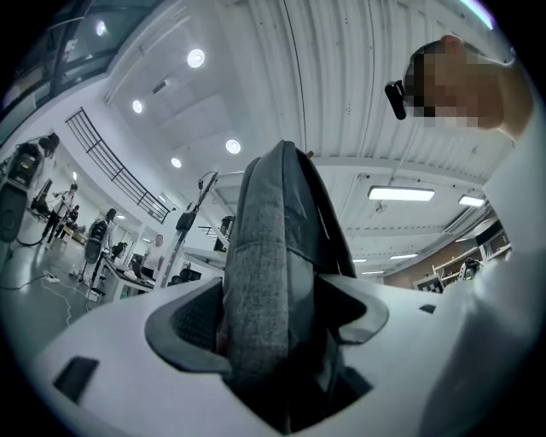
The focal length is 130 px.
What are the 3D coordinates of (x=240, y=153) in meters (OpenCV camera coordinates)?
(-0.457, -0.898, 1.655)

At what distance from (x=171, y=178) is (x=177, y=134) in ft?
4.32

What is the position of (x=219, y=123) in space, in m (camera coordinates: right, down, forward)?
(-0.747, -1.324, 1.491)

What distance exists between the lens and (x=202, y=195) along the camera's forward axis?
0.61 metres

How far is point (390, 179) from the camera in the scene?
1.35 m

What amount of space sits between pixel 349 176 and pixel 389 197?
0.66m

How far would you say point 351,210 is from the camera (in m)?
2.30

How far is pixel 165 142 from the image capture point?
1825 mm

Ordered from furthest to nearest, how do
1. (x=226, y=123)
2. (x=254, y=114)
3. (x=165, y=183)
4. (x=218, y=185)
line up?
(x=165, y=183)
(x=226, y=123)
(x=254, y=114)
(x=218, y=185)

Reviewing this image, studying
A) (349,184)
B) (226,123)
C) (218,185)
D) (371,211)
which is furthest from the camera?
(371,211)

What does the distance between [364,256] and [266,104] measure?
4971 mm

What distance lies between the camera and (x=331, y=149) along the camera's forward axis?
4.689ft

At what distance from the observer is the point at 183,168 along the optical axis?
227.5cm

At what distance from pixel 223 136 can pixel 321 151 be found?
4.633 feet

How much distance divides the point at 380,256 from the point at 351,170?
404.0 centimetres

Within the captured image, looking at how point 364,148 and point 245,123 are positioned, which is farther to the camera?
point 364,148

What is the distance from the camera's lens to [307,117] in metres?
1.16

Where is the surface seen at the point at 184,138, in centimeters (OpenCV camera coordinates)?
(-150.8, -135.0, 174.0)

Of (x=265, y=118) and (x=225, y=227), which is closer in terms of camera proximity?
(x=225, y=227)

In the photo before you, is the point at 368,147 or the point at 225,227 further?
the point at 368,147

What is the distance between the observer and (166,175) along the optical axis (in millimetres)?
2553

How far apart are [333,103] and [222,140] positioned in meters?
1.57

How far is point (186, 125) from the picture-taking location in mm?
1547
